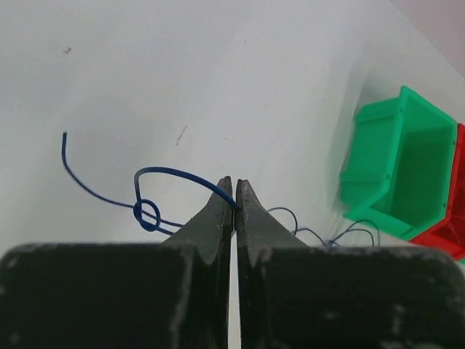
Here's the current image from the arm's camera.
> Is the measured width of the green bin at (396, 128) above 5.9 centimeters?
Yep.
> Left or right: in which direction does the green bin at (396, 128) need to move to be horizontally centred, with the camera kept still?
Left.
